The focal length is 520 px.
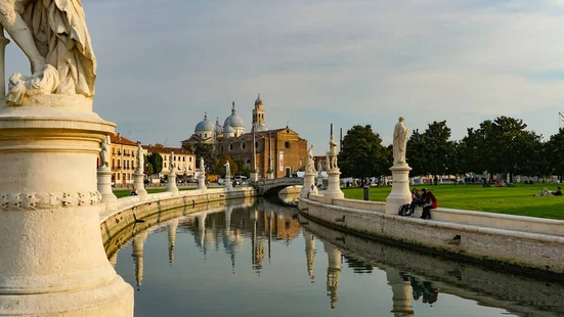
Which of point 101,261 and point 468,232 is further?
point 468,232

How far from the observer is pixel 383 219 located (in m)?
19.1

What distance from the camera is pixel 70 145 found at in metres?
4.74

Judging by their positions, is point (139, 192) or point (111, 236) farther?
point (139, 192)

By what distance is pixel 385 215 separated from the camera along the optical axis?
18954 mm

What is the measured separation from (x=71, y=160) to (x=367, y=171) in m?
61.6

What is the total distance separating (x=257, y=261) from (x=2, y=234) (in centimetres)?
1216

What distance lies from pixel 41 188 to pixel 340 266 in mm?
11595

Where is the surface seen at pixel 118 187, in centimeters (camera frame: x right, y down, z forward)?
(-2119, 378, 6714)

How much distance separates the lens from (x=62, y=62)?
4913 mm

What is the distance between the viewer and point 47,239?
15.0ft

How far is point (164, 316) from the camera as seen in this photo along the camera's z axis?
31.5ft

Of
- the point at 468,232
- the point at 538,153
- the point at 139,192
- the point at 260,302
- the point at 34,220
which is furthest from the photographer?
the point at 538,153

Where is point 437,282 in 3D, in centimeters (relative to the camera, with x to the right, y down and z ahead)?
(370, 296, 1237)

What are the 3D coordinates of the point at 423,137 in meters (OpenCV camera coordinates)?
(18.08, -2.68, 66.59)

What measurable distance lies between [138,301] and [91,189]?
21.5 feet

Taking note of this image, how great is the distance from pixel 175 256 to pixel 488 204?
13757mm

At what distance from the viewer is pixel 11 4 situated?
15.8 ft

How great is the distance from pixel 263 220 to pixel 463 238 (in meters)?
18.4

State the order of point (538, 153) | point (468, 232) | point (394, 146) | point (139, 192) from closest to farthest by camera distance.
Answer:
point (468, 232), point (394, 146), point (139, 192), point (538, 153)

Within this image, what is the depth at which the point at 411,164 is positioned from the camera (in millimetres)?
64704

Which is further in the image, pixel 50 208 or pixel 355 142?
pixel 355 142

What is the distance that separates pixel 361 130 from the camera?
67.2 m
